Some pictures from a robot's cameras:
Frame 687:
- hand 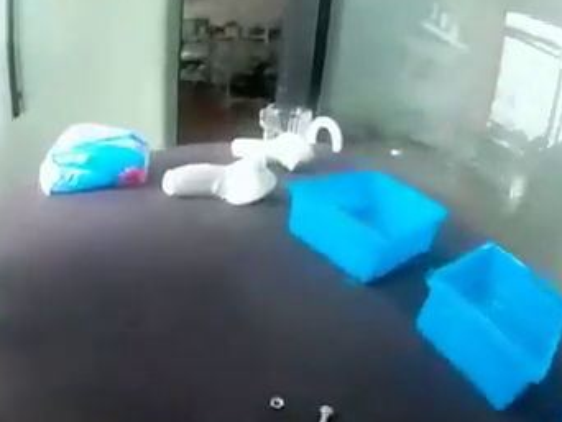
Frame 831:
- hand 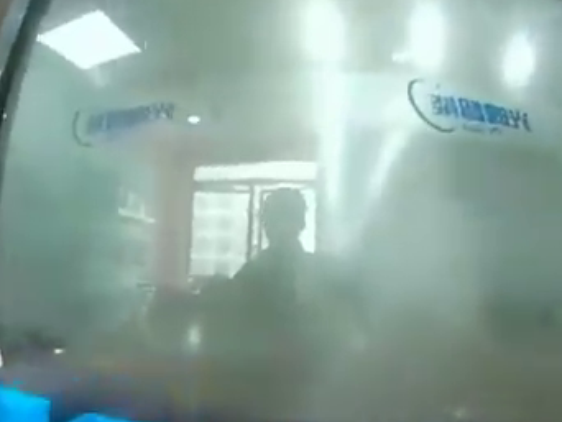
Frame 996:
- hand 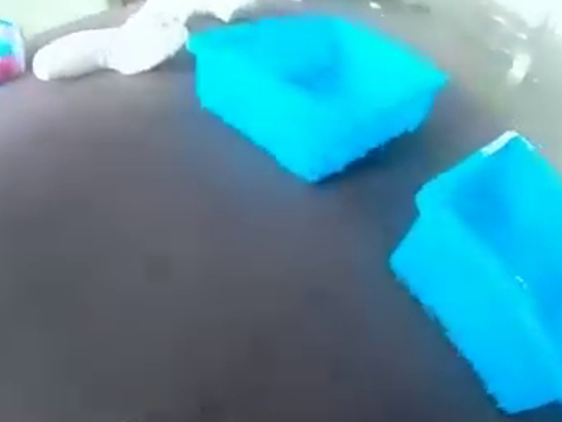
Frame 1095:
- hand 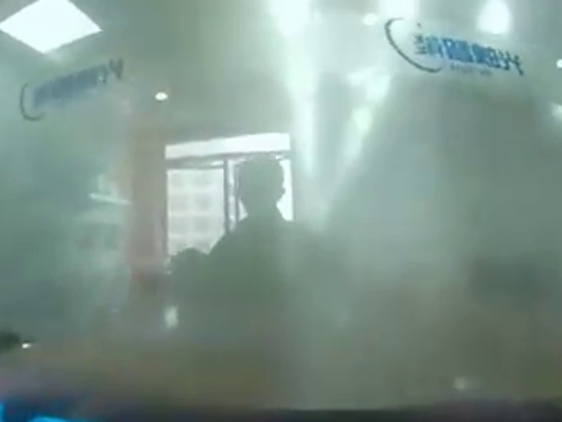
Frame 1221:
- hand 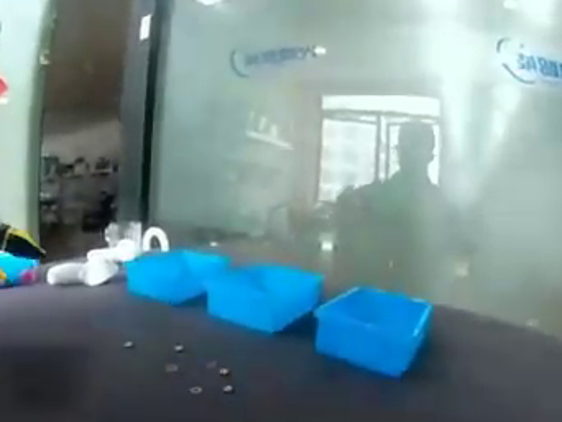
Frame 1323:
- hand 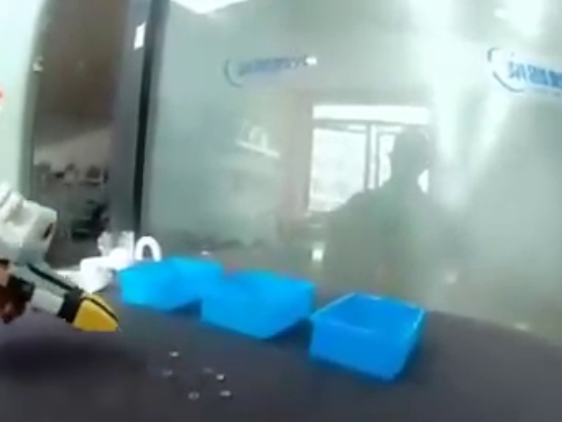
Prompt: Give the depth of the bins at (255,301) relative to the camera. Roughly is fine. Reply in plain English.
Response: The distance between the lens and the bins at (255,301) is 42 cm.

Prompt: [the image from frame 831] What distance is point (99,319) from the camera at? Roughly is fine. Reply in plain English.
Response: Point (99,319) is at a depth of 55 cm.

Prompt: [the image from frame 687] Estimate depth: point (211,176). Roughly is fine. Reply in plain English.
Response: The distance from the camera to point (211,176) is 41 cm.

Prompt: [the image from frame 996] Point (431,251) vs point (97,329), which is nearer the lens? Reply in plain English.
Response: Of point (431,251) and point (97,329), the camera is closer to point (97,329).

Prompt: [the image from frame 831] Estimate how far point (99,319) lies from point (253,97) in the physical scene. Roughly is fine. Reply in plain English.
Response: The estimated distance from point (99,319) to point (253,97) is 49 cm.

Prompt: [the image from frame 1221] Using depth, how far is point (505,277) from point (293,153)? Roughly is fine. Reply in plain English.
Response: Point (293,153) lies at a distance from point (505,277) of about 53 cm.

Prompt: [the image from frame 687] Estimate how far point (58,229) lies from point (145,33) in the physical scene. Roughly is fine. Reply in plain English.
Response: distance from point (145,33) to point (58,229) is roughly 135 cm

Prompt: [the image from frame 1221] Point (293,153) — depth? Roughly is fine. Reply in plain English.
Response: The distance from the camera to point (293,153) is 80 cm.

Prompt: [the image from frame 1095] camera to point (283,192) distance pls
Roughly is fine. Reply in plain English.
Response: The photo places point (283,192) at a depth of 46 cm.

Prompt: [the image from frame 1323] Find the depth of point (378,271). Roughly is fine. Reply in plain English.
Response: The estimated depth of point (378,271) from the camera is 71 cm.

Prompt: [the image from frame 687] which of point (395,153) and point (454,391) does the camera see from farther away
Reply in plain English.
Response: Of the pair point (395,153) and point (454,391), the one farther out is point (395,153).

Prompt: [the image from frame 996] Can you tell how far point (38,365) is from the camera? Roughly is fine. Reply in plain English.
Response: The distance from the camera to point (38,365) is 11 cm.

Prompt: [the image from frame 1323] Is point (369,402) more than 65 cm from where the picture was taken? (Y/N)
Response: N

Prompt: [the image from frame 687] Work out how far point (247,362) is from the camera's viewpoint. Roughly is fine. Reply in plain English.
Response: The range from the camera to point (247,362) is 21 cm.

